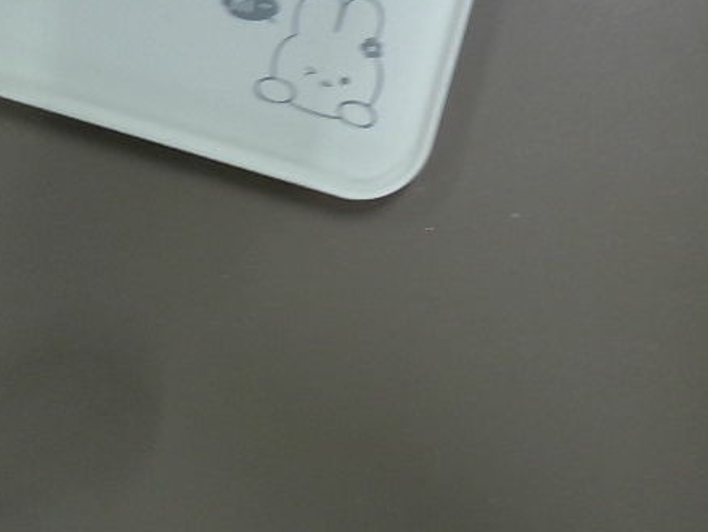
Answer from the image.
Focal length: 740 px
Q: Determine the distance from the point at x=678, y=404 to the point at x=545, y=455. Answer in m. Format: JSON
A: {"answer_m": 0.068}
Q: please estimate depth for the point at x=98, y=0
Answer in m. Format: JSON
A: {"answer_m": 0.360}
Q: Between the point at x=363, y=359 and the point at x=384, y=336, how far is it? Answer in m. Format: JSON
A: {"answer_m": 0.015}
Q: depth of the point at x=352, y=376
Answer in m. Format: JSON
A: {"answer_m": 0.360}
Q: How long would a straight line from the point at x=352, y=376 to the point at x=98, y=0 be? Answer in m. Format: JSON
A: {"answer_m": 0.222}
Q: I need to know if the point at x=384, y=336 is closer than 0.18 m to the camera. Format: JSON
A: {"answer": false}
